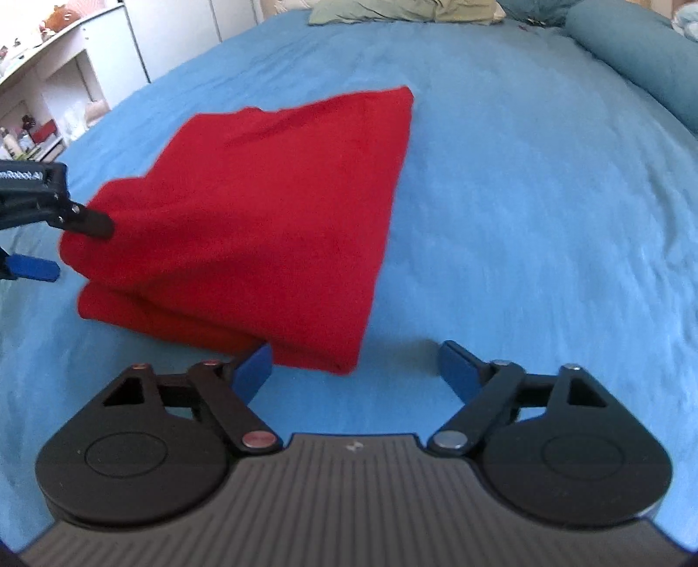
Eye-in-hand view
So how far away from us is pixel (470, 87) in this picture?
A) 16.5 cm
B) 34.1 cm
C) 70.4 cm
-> B) 34.1 cm
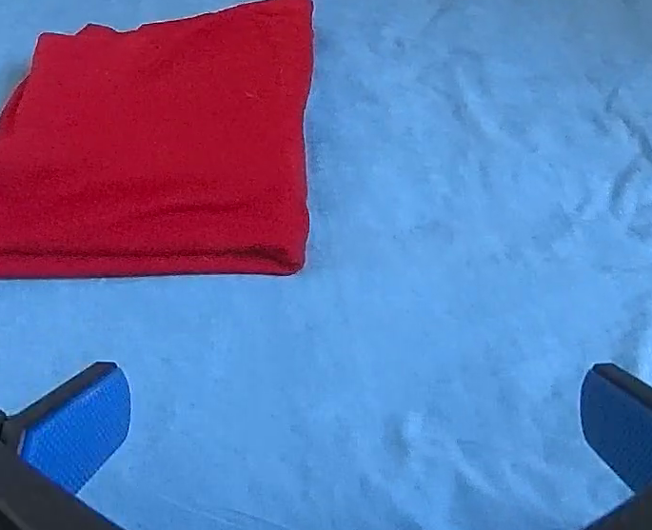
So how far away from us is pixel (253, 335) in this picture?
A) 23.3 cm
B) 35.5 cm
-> B) 35.5 cm
